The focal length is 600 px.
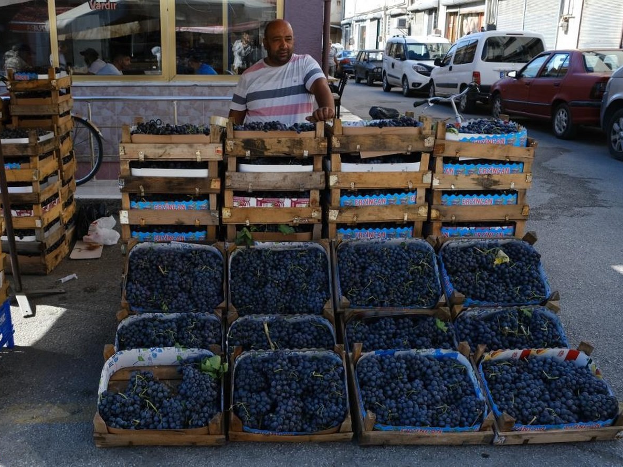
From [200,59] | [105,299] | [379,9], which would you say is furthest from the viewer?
[379,9]

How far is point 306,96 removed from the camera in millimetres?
4801

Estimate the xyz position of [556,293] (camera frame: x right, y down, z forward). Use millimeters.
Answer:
(1574, 387, 3839)

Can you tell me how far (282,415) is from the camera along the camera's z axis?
118 inches

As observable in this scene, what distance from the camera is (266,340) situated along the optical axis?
3.48m

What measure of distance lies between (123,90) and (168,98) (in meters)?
0.69

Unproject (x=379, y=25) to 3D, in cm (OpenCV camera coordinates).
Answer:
(529, -1608, 4633)

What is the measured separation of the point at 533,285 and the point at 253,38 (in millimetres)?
5861

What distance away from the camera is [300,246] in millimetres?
4118

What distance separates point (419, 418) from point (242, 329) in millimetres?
1145

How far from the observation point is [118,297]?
15.7 ft

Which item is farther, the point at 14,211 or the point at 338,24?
the point at 338,24

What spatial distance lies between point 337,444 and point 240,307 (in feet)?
3.60

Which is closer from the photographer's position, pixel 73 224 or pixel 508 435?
pixel 508 435

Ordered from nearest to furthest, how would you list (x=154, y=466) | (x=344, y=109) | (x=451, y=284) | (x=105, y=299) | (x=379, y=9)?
(x=154, y=466) → (x=451, y=284) → (x=105, y=299) → (x=344, y=109) → (x=379, y=9)

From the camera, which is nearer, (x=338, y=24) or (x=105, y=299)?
(x=105, y=299)

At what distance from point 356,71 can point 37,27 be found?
19533 mm

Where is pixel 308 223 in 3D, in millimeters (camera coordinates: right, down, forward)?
(-18, -69, 4258)

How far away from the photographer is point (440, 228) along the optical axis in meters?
4.38

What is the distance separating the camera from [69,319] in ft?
14.4

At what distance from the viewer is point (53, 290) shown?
15.8 feet

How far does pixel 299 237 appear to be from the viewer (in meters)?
4.26

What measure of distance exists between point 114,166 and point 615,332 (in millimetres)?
6387
